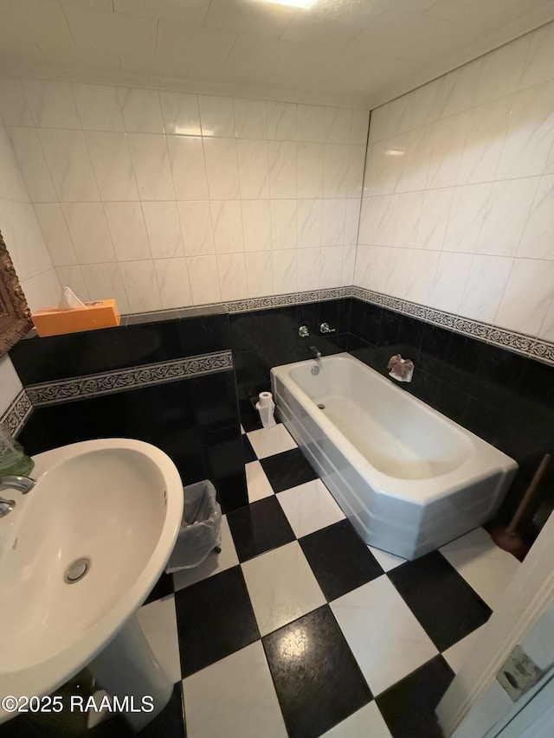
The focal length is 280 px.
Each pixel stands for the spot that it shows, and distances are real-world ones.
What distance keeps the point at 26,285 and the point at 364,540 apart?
1.95m

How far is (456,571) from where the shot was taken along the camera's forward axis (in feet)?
4.16

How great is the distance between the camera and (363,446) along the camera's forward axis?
195 cm

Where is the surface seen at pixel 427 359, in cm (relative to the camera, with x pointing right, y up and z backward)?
(92, 6, -173)

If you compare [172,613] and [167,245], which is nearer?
[172,613]

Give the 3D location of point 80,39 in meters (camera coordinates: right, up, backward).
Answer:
(-0.74, 1.24, -1.06)

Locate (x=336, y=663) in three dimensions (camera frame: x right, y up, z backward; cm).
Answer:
(22, -107, -102)

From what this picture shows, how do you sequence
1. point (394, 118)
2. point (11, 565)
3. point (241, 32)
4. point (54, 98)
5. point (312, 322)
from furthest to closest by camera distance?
point (312, 322) > point (394, 118) > point (54, 98) > point (241, 32) > point (11, 565)

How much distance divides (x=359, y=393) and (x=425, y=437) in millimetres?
645

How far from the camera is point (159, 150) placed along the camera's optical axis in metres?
1.50

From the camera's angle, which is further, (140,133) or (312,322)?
(312,322)

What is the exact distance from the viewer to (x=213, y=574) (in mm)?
1292

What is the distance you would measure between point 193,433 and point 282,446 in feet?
2.82

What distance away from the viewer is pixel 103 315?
3.35ft

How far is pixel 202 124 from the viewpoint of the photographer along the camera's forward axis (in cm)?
152

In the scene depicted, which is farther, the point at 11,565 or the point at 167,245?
the point at 167,245

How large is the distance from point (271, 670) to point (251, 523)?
573mm

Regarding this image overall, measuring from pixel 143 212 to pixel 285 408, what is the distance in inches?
61.5

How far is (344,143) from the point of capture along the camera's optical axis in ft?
5.99

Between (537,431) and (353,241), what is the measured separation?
1.63 meters

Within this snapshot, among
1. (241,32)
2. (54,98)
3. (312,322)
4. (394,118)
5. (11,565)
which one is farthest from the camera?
(312,322)

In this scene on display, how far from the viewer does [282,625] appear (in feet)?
3.68

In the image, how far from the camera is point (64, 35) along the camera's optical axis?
1030mm
